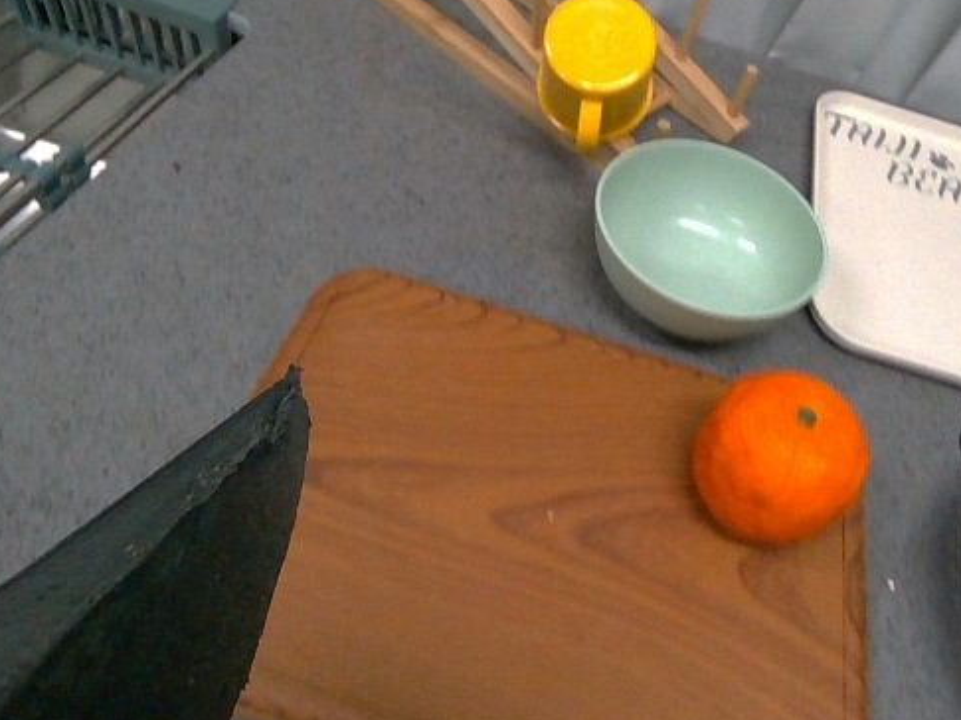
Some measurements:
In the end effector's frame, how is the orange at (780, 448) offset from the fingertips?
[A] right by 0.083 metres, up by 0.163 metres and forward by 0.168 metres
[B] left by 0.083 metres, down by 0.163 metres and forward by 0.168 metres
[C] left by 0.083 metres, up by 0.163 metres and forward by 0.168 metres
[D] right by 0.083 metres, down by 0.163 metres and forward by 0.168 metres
D

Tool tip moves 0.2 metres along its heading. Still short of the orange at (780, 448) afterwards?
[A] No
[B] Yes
A

